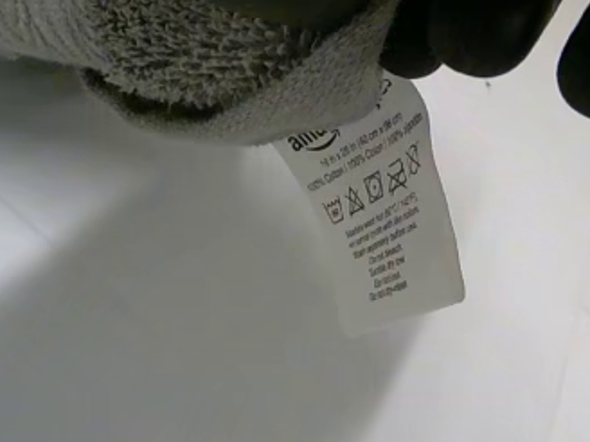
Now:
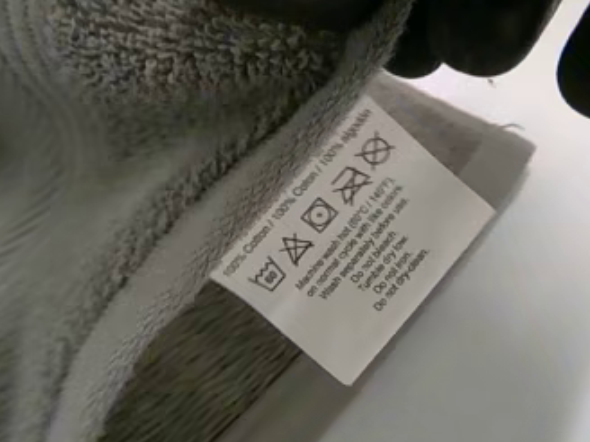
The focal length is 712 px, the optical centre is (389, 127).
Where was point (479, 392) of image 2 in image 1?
[224, 328]
